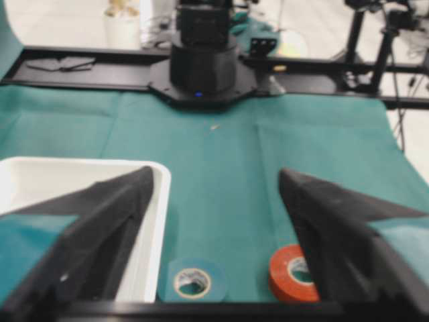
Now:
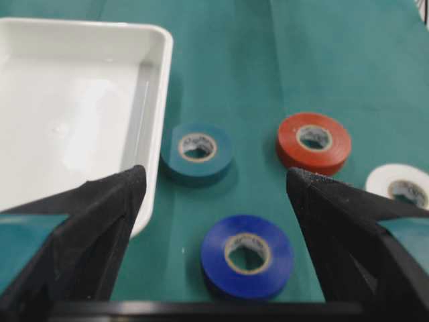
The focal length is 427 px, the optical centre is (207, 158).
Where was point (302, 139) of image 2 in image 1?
[294, 272]
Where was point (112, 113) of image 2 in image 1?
hidden
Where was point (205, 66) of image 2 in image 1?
[200, 198]
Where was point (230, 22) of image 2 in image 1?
[223, 156]
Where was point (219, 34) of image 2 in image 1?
[212, 168]
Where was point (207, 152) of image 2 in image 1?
[202, 287]
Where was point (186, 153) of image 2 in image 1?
[180, 289]
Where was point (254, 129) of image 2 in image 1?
[247, 262]
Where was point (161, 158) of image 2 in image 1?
[157, 294]
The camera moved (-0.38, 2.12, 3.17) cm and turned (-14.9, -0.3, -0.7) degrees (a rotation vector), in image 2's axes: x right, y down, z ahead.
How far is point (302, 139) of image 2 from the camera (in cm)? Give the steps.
Match in image 1: (294, 272)
Lens distortion: small
Without the rotation = (294, 272) rotated by (14.9, 0.3, 0.7) degrees = (293, 159)
Shift in y = 159 - 139 = 20 px
Pixels from centre = 159 - 158 = 1 px
Depth = (focal length * move down - pixels from centre * move ahead) / shift = (427 * 2.12 - 1 * 3.17) / 20 = (905.24 - 3.17) / 20 = 902.07 / 20 = 45.1 cm
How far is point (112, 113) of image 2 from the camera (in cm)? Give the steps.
Match in image 1: hidden, so can't triangulate
Estimated depth ~ 46.0 cm
